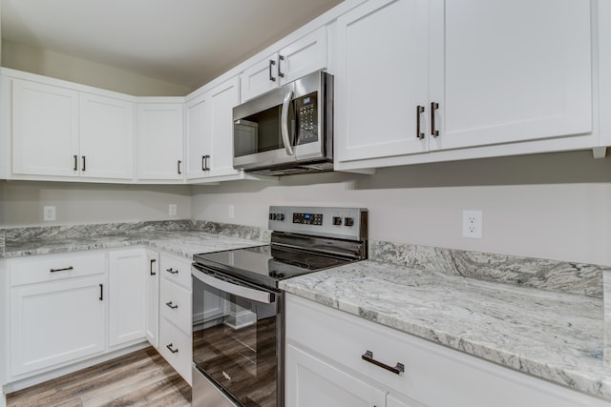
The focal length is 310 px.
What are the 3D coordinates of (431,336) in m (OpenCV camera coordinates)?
(0.32, 0.34, 0.77)

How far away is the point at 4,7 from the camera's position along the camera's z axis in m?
1.92

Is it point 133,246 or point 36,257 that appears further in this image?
point 133,246

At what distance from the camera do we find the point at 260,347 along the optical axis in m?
1.31

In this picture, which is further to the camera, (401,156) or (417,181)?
(417,181)

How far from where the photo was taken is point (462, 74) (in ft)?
3.36

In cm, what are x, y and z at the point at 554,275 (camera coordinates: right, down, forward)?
(87, 25, 107)

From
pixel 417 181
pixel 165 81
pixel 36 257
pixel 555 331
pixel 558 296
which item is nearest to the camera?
pixel 555 331

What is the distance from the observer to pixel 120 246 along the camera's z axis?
2271 millimetres

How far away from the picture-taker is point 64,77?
2.54m

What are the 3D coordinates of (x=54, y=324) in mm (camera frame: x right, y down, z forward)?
(-1658, 802, 2020)

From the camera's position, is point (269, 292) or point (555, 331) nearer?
point (555, 331)

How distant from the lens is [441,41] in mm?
1070

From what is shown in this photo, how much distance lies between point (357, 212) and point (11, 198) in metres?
2.58

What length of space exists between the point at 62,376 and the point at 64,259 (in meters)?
0.81

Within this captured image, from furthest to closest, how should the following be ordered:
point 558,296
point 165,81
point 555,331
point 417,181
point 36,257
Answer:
point 165,81 > point 36,257 > point 417,181 > point 558,296 > point 555,331

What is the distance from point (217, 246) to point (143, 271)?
2.39 ft

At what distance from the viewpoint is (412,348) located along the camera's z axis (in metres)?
0.83

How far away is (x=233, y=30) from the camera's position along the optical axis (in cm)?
220

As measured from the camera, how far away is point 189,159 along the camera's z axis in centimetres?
258

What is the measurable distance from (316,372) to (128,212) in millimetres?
2517

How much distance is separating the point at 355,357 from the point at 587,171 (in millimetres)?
986

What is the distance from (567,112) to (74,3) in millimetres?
2584
